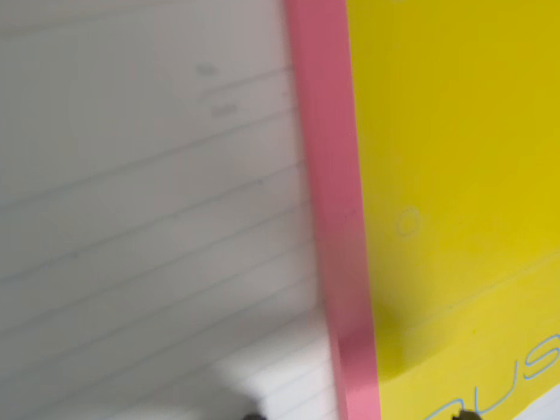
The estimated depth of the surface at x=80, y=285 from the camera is 0.080 m.
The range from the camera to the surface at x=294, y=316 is 0.097 m.
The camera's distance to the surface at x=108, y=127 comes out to 0.073 m.
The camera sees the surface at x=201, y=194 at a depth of 0.081 m.
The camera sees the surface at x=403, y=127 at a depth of 0.080 m.
